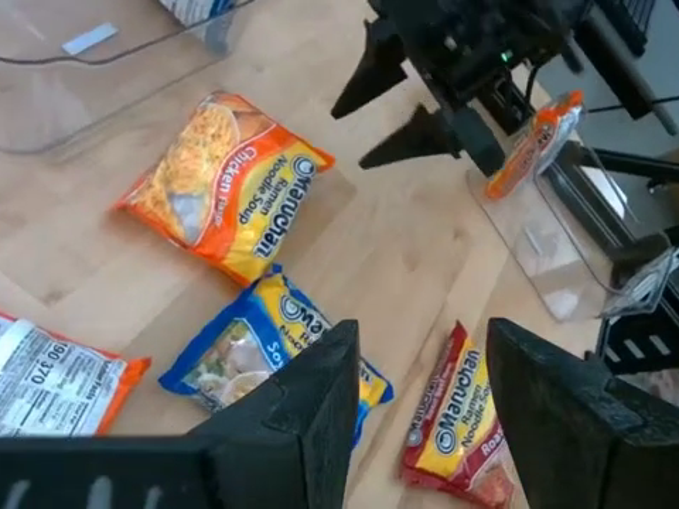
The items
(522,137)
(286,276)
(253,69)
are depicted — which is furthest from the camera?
(522,137)

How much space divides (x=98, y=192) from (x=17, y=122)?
0.064 metres

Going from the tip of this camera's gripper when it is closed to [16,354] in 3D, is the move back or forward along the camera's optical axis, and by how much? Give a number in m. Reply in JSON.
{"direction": "forward", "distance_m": 0.145}

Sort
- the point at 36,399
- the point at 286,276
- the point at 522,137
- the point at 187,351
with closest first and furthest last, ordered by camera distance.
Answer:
the point at 36,399, the point at 187,351, the point at 286,276, the point at 522,137

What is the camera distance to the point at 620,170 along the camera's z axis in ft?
1.888

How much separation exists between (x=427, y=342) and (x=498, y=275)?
0.146m

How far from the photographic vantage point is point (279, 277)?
0.350 meters

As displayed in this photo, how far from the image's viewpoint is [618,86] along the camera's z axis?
0.835m

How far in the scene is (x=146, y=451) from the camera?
0.036 m

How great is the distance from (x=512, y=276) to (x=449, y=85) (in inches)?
11.14

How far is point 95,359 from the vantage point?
27.5cm

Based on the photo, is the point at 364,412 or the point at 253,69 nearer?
the point at 364,412

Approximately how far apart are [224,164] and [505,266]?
1.130 ft

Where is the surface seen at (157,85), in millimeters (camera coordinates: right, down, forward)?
(-143, -134, 378)

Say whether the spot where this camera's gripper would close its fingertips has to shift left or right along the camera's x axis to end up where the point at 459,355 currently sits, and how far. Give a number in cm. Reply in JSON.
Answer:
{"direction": "right", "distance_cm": 8.9}

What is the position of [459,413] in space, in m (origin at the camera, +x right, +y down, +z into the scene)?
(0.102, 0.136, 0.381)

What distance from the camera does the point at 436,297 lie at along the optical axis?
0.455m

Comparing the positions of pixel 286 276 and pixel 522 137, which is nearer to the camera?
pixel 286 276

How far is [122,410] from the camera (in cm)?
29.0

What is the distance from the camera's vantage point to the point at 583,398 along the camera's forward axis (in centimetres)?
6.1

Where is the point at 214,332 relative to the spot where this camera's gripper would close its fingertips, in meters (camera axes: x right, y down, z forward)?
(-0.101, 0.031, 0.197)

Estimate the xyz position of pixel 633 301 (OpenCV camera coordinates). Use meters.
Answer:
(0.376, 0.061, 0.550)

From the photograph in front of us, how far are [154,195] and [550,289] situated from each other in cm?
46.8

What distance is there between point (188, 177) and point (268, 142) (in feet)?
0.231

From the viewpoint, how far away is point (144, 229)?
33.4cm

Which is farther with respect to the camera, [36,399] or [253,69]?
[253,69]

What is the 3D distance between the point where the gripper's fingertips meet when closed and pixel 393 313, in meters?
0.317
